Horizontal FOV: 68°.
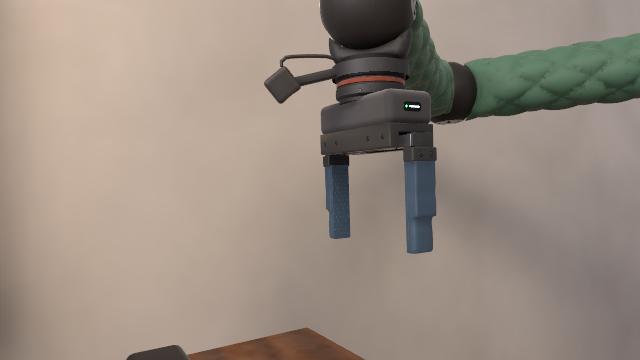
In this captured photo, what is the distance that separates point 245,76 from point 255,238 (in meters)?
0.324

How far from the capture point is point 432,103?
745 millimetres

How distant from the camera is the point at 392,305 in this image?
1115 millimetres

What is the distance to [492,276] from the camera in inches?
50.63

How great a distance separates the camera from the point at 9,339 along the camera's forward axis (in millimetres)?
740

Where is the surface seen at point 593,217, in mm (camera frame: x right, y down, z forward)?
(884, 121, 1523)

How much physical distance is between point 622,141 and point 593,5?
46.6cm

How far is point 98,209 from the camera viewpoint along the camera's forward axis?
80.4cm

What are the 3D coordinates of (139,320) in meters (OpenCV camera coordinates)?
(-0.320, 0.249, 0.835)

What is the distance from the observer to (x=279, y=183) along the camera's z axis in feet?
3.191

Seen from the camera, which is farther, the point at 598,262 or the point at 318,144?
the point at 598,262

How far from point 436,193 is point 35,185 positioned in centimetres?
86.6

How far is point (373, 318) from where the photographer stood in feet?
3.567

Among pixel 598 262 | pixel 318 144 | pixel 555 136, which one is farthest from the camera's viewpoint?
pixel 598 262

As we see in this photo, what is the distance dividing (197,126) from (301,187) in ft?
0.819

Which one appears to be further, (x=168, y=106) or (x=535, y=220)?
(x=535, y=220)

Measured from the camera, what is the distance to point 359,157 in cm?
107.2

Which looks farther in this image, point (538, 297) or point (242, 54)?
point (538, 297)

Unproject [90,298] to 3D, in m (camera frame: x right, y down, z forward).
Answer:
(-0.388, 0.200, 0.797)

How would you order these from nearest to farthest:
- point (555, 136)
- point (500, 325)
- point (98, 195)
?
point (98, 195)
point (500, 325)
point (555, 136)

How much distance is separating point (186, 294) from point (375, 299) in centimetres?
43.8

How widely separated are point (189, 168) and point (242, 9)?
33.4cm

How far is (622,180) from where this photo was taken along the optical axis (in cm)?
160.9
